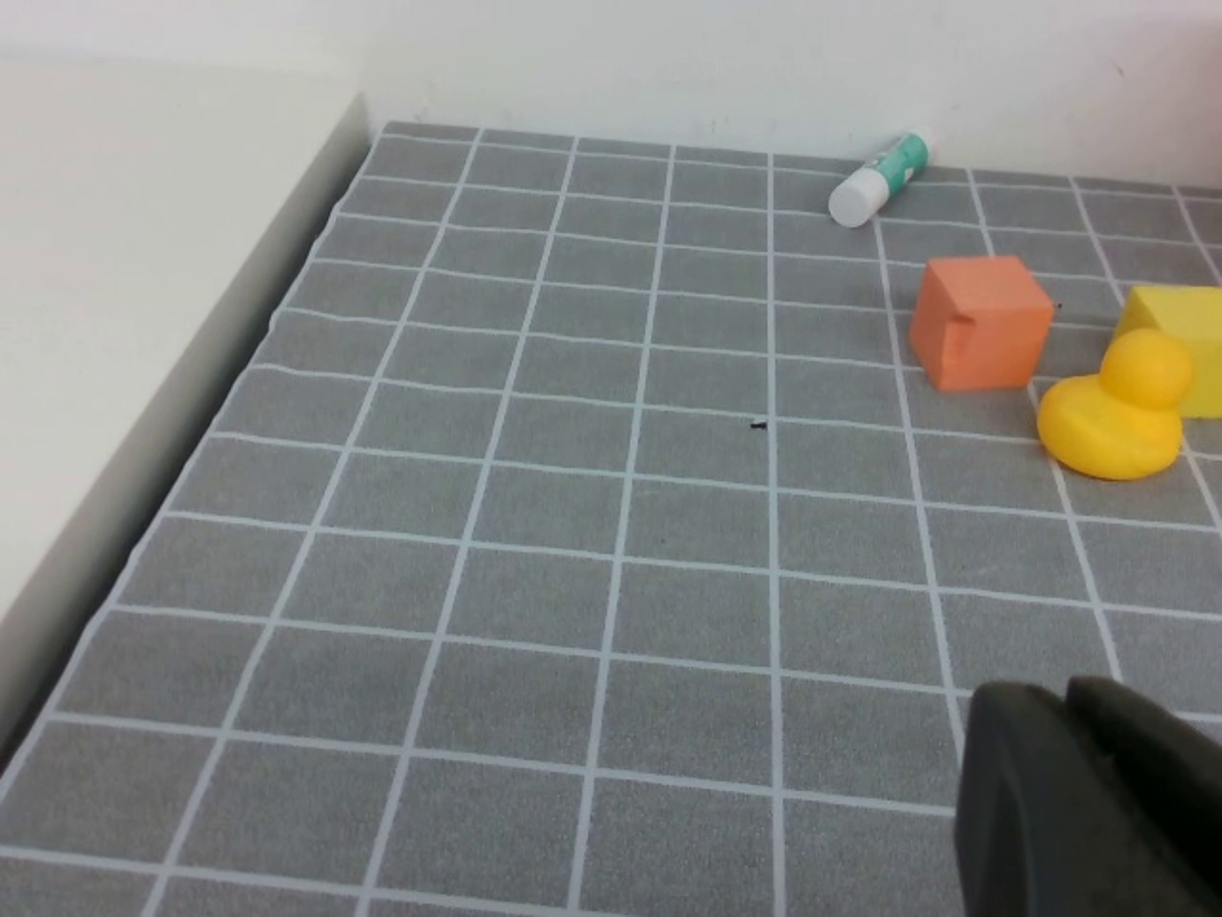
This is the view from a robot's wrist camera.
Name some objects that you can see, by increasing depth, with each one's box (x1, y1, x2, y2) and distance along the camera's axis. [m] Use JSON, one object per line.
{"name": "yellow rubber duck", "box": [1037, 329, 1193, 481], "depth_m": 0.393}
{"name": "yellow block", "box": [1113, 287, 1222, 418], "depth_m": 0.414}
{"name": "orange block", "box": [909, 256, 1054, 392], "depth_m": 0.421}
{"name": "green and white tube", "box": [829, 128, 934, 227], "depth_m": 0.529}

